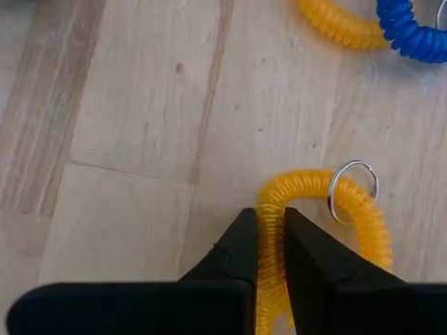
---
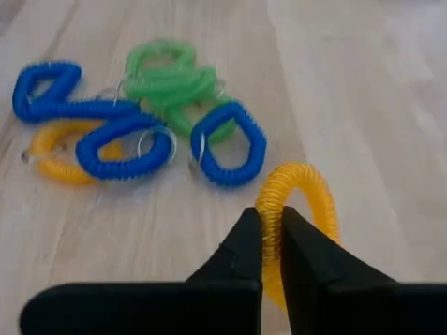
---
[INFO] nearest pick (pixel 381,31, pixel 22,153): Pixel 22,153
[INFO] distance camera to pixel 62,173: 178mm
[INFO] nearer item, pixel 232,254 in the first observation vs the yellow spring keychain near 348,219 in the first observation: Pixel 232,254 in the first observation
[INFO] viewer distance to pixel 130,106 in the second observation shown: 202mm
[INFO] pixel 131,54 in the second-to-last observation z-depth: 115mm
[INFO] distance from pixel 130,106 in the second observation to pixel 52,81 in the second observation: 75mm
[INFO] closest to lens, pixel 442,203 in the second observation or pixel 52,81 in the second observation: Pixel 442,203 in the second observation
